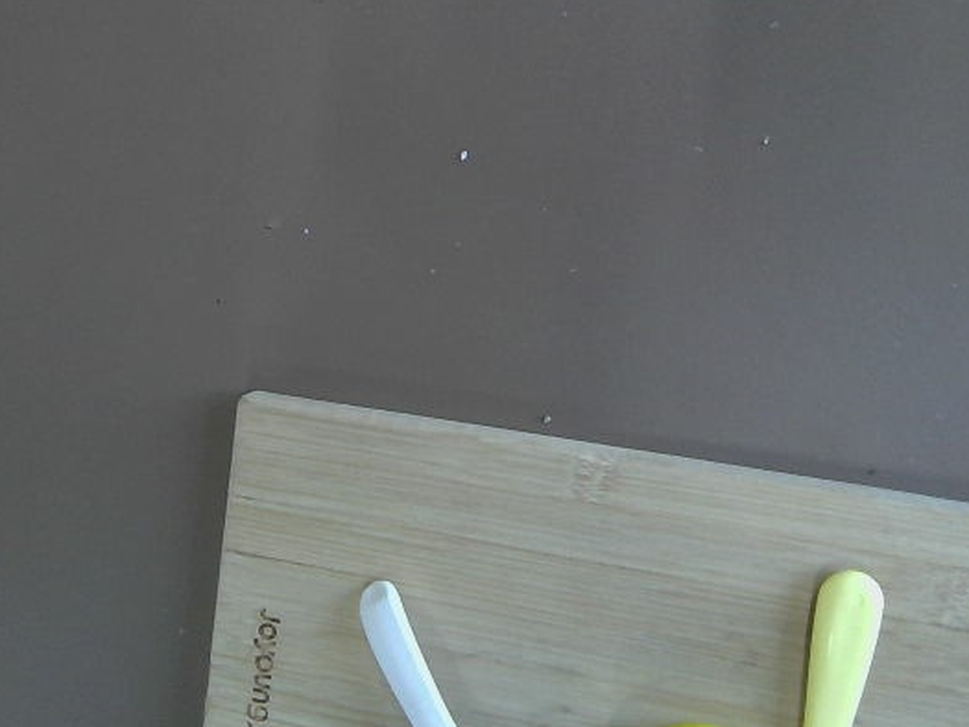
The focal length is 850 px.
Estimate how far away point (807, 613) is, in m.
0.307
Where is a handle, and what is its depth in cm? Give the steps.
Pixel: (849, 604)
Endpoints: (811, 653), (869, 660)
Apparent size = sqrt((869 - 811)**2 + (660 - 653)**2) = 58 px
True size ~ 2.0 cm
Distance from the camera = focal length * true size / apparent size = 850 * 2.0 / 58 = 29.3 cm
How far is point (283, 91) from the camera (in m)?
0.350
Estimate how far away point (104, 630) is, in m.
0.377
